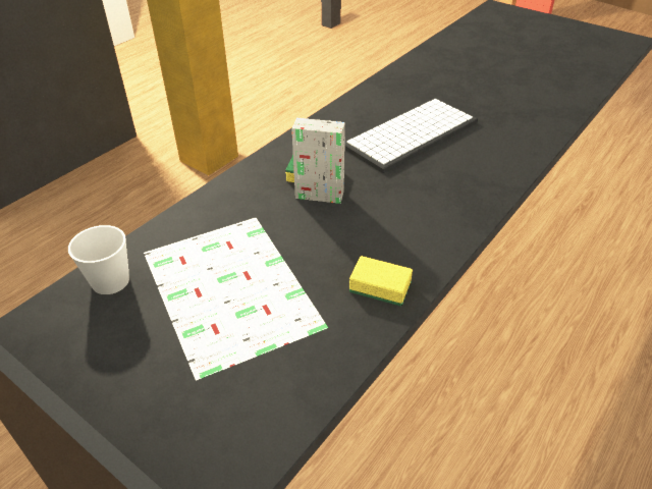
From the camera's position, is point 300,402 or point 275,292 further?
point 275,292

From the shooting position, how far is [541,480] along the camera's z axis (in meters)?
1.440

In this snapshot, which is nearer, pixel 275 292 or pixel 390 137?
pixel 275 292

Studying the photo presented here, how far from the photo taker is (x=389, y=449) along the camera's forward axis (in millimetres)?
1502

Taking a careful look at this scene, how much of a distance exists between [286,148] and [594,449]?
1.085 meters

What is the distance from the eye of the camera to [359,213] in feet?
3.627

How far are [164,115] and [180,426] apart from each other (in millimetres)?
2217

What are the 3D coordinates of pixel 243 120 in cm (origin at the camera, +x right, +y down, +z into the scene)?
(-37.8, -57.1, 271.2)

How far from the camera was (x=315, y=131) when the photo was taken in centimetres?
103.0

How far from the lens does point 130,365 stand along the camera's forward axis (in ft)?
2.793

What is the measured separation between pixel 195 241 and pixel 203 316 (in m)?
0.179

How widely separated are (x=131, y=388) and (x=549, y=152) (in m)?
0.952

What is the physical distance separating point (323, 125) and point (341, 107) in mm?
381

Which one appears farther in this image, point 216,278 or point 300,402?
point 216,278

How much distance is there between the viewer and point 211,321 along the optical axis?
2.990 ft

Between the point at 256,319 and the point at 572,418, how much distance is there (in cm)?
106.2

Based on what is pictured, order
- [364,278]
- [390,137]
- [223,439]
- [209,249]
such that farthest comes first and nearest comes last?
[390,137], [209,249], [364,278], [223,439]

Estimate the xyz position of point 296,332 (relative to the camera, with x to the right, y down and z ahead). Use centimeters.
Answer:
(-4.4, 13.4, 89.4)

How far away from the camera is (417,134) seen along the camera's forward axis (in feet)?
4.196

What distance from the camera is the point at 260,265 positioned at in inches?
39.48

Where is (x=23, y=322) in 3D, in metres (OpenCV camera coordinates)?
(-0.468, 0.121, 0.912)

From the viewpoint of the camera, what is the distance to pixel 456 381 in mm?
1653

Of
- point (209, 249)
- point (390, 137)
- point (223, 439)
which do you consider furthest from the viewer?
point (390, 137)
